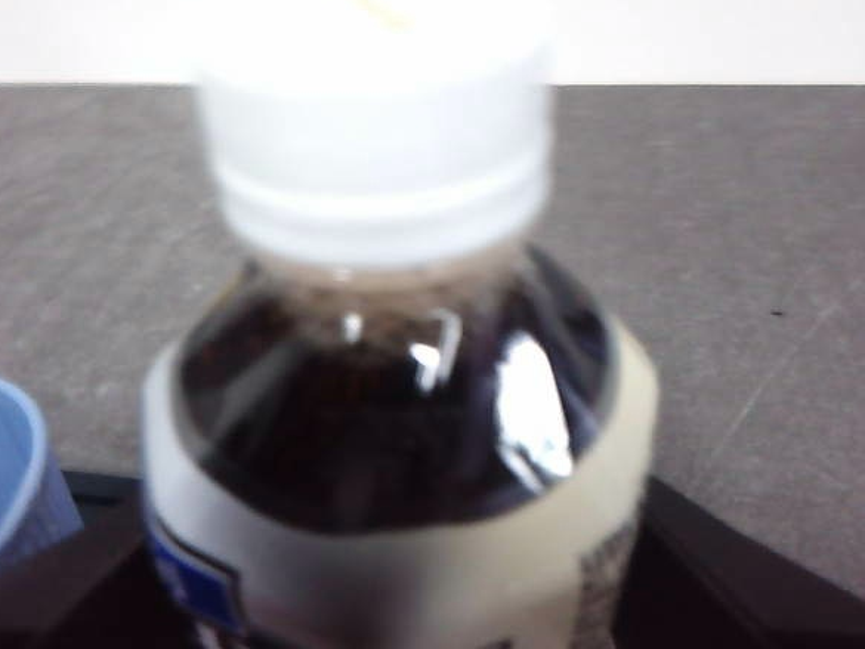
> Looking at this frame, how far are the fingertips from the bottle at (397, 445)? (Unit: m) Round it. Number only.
0.06
